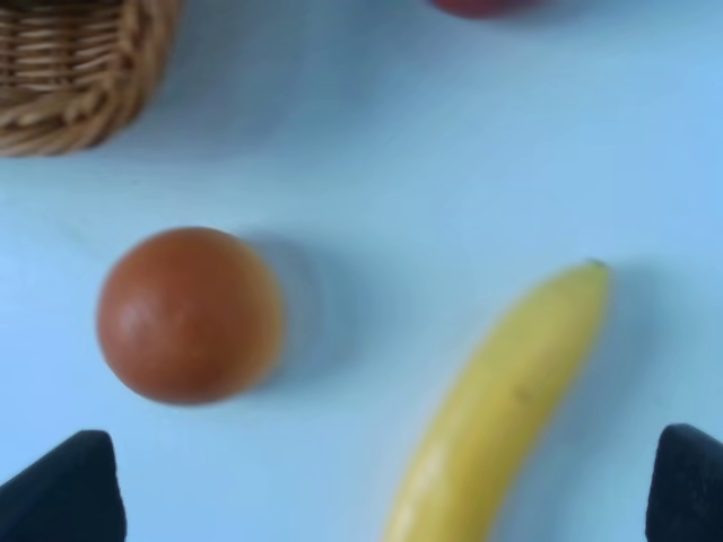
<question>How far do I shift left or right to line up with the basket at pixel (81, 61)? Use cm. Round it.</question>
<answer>11 centimeters left</answer>
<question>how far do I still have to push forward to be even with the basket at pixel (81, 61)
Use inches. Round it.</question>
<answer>8 inches</answer>
